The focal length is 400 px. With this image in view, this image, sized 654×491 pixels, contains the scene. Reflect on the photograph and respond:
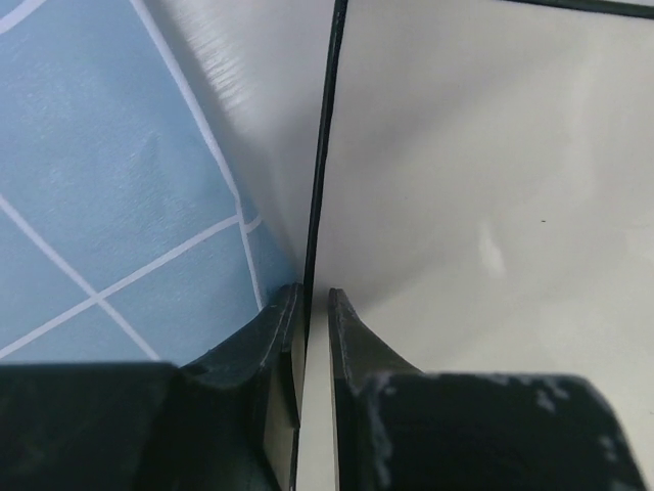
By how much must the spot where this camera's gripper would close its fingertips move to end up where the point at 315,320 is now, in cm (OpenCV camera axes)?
(-0.2, 1.2, 0.9)

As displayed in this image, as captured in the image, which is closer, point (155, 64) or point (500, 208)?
point (155, 64)

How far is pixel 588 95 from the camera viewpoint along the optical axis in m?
0.13

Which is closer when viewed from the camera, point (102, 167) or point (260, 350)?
point (260, 350)

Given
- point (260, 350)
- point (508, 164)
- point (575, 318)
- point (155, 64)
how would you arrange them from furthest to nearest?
1. point (575, 318)
2. point (508, 164)
3. point (155, 64)
4. point (260, 350)

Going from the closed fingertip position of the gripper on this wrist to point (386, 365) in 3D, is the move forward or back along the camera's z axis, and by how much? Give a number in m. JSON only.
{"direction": "back", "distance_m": 0.071}

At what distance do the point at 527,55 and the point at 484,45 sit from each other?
0.050 feet

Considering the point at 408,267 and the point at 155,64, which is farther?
the point at 408,267

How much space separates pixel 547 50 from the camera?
127 millimetres

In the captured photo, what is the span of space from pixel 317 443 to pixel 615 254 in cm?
15.6

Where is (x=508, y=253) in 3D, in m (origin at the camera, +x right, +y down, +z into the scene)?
(0.070, 0.001, 0.158)

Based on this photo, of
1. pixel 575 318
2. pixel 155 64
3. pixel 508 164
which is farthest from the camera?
pixel 575 318

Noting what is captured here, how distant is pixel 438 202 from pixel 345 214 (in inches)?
1.35

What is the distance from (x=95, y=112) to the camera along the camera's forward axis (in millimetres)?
119

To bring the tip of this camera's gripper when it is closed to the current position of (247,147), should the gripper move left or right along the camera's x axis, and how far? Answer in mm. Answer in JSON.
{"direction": "left", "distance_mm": 22}

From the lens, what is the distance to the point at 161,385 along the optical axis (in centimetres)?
3.4

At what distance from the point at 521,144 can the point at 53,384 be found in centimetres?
14.7

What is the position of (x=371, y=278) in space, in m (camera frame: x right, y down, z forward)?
(0.015, 0.011, 0.155)

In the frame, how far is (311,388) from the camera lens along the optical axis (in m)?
0.17

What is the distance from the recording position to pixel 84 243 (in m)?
0.14

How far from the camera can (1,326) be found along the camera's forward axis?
0.14 meters

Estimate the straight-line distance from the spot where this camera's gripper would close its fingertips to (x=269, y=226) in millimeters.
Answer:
31

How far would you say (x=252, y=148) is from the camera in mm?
129

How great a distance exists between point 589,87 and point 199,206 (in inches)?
5.40

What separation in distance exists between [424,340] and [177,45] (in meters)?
0.14

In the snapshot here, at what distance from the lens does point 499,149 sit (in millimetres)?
139

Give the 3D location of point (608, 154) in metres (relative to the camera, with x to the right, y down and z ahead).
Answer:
(0.101, -0.035, 0.145)
